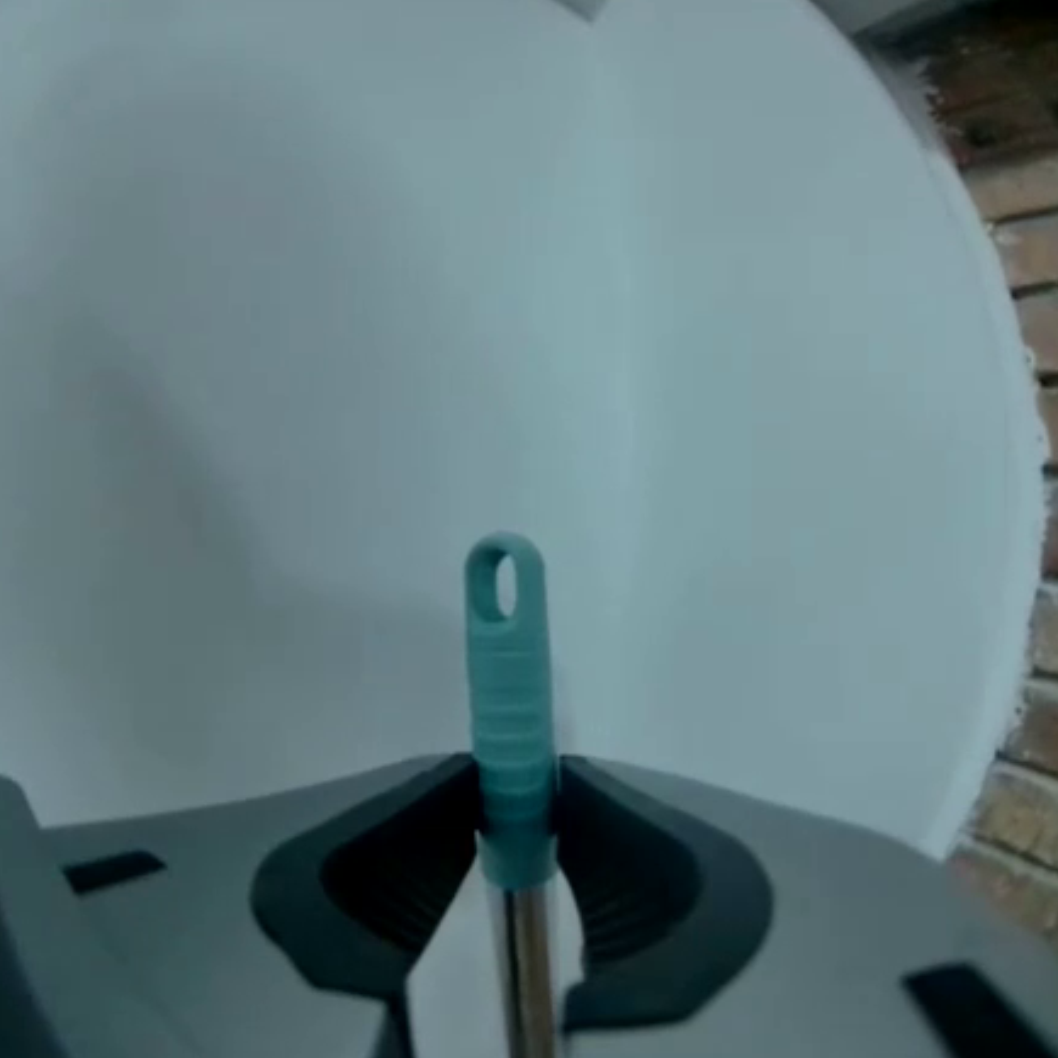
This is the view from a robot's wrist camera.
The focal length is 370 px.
camera depth of the teal grip: 0.10m
